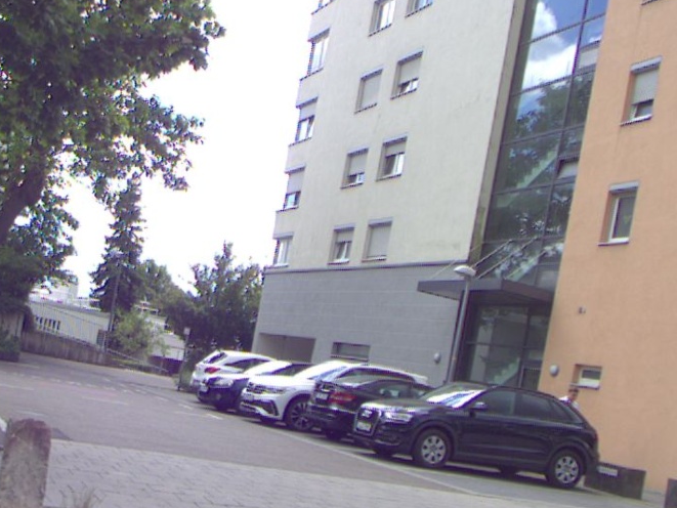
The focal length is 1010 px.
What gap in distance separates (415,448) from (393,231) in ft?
57.4

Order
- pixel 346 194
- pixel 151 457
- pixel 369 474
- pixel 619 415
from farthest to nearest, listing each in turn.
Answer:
1. pixel 346 194
2. pixel 619 415
3. pixel 369 474
4. pixel 151 457

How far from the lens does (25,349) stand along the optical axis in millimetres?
36764

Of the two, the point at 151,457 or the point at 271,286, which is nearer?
the point at 151,457

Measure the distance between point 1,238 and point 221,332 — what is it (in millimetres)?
15089

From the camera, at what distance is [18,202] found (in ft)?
110

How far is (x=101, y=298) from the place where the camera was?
61.9 meters

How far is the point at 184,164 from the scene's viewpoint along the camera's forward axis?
118ft

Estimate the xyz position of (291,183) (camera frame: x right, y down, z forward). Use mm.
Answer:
(-2128, -2833, 43571)

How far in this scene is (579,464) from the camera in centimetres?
1864

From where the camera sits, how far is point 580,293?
25784 millimetres

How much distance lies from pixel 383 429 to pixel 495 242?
43.7 feet

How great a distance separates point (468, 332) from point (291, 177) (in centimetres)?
1561

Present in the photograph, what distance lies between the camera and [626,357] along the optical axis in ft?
78.7

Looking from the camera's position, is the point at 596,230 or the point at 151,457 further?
the point at 596,230

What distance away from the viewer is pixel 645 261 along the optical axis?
79.3 feet

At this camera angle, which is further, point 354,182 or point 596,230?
point 354,182

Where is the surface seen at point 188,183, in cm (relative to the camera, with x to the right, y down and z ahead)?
(-543, -248, 3682)

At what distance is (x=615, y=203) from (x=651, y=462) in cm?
612

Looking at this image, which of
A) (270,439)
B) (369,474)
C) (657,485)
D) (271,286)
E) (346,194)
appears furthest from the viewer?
(271,286)

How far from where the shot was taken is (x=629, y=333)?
78.9 feet

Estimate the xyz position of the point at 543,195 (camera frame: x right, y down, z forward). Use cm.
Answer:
(538, -148, 3005)

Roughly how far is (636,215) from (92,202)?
16.0 meters
